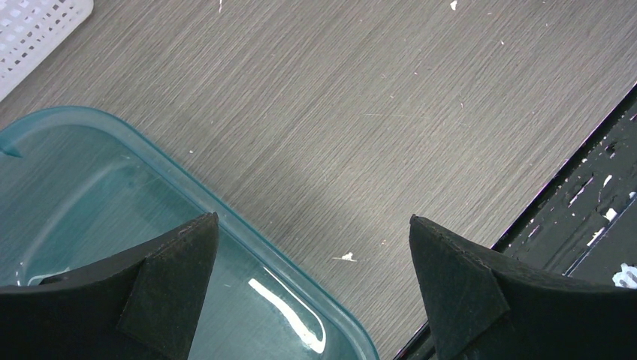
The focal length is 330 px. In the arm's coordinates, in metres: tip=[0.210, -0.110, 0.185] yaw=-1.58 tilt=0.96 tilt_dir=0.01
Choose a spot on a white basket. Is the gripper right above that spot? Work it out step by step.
White basket: at (38, 22)
Going straight down, the gripper lands at: (319, 215)
Offset right in the image ≈ -0.281 m
Offset up in the image ≈ 0.192 m
Image right, in the arm's axes = (cos(yaw), sin(yaw)) = (cos(-1.58), sin(-1.58)) = (-0.009, -1.000)
Image up, in the arm's axes = (-sin(yaw), cos(yaw)) = (1.000, -0.009)
Move = offset right * image right + offset up * image up = -0.281 * (-0.009, -1.000) + 0.192 * (1.000, -0.009) = (0.195, 0.279) m
Goal = tip + move = (0.210, -0.110) + (0.195, 0.279) = (0.405, 0.169) m
Distance to move = sqrt(0.195^2 + 0.279^2) = 0.340 m
Lined up (within 0.02 m)? 0.340 >= 0.02, so no
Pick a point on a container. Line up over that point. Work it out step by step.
Container: at (98, 193)
Going straight down, the gripper lands at: (319, 215)
Offset right in the image ≈ -0.221 m
Offset up in the image ≈ 0.022 m
Image right, in the arm's axes = (cos(yaw), sin(yaw)) = (cos(-1.58), sin(-1.58)) = (-0.009, -1.000)
Image up, in the arm's axes = (-sin(yaw), cos(yaw)) = (1.000, -0.009)
Move = offset right * image right + offset up * image up = -0.221 * (-0.009, -1.000) + 0.022 * (1.000, -0.009) = (0.024, 0.221) m
Goal = tip + move = (0.210, -0.110) + (0.024, 0.221) = (0.234, 0.111) m
Distance to move = sqrt(0.024^2 + 0.221^2) = 0.222 m
Lined up already (within 0.02 m)? 0.222 >= 0.02, so no
